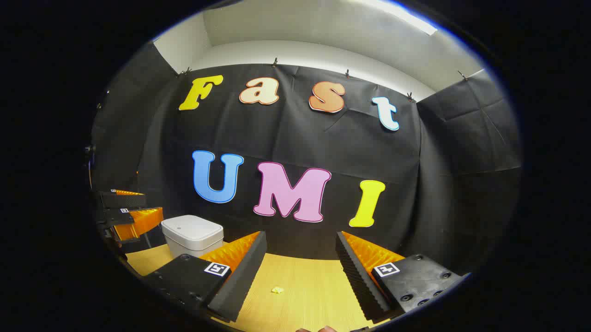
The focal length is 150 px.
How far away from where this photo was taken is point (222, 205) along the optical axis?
29.64 inches

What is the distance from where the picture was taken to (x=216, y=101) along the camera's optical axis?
72.0 centimetres

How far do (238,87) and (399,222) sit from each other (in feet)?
4.95

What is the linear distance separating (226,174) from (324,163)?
533 millimetres

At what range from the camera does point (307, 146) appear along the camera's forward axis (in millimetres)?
775

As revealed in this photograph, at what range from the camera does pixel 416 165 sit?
2.666 ft

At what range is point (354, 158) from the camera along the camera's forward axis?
790 mm

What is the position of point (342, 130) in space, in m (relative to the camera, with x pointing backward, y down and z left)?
(-0.790, -0.255, -0.261)

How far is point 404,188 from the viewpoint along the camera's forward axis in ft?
2.65

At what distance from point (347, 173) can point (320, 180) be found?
16.8cm

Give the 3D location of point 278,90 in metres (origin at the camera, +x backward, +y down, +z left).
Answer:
(-0.785, -0.557, 0.116)

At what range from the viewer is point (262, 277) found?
53.6cm

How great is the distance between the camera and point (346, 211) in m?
0.80

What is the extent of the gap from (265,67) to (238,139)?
24.91 inches

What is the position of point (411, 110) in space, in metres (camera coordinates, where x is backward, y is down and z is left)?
(-0.821, -0.535, -0.912)

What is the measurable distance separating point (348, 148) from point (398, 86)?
101.2 cm

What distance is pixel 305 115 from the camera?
2.567ft

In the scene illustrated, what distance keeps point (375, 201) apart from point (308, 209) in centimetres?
42.4
